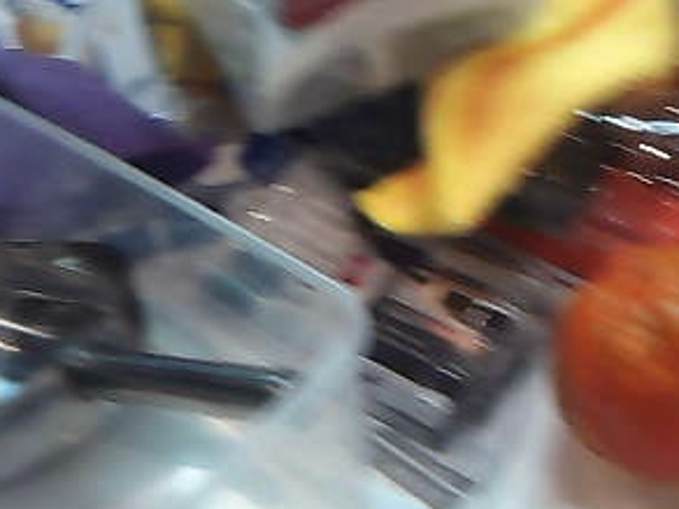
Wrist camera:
How far off is the orange ball from whoever took this picture, in cm?
Answer: About 30.2 cm
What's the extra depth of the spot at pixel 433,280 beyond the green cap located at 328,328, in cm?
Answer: Can't see any green cap
